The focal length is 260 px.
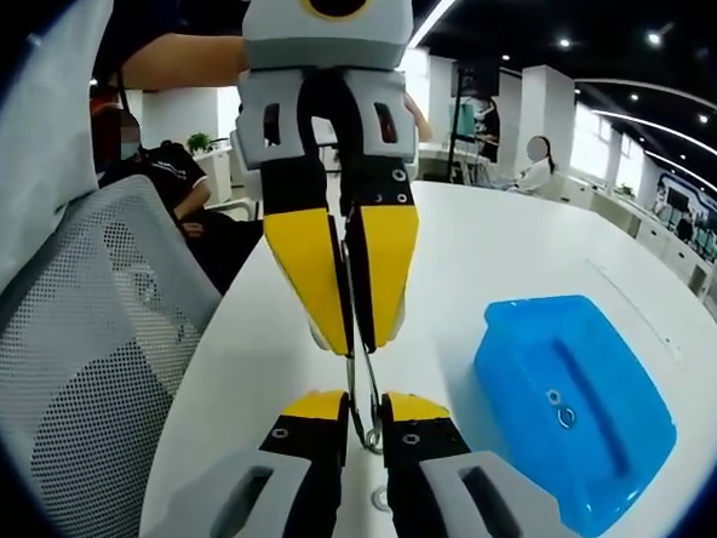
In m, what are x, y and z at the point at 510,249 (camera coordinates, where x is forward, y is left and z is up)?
(0.352, -0.239, 0.033)

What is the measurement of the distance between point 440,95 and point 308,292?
14.636 feet

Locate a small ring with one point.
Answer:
(378, 501)

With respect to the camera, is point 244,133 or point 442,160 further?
point 442,160

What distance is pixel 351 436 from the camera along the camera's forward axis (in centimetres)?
13.1

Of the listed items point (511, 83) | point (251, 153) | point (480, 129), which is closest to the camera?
point (251, 153)

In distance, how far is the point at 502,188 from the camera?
1963 mm

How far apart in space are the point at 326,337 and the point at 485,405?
13.9 centimetres

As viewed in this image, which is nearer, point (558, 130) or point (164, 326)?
point (164, 326)

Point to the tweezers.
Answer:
(353,383)

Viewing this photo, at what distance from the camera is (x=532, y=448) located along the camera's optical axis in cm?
8.9

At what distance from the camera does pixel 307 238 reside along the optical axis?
0.256 ft

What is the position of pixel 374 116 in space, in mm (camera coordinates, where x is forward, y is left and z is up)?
(95, -6, 65)

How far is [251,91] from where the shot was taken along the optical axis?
86mm

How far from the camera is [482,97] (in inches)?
54.36

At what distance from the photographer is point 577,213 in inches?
24.82

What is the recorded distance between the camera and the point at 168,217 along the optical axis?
0.645ft

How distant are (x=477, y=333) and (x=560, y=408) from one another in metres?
0.103

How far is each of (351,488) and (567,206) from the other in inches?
41.10
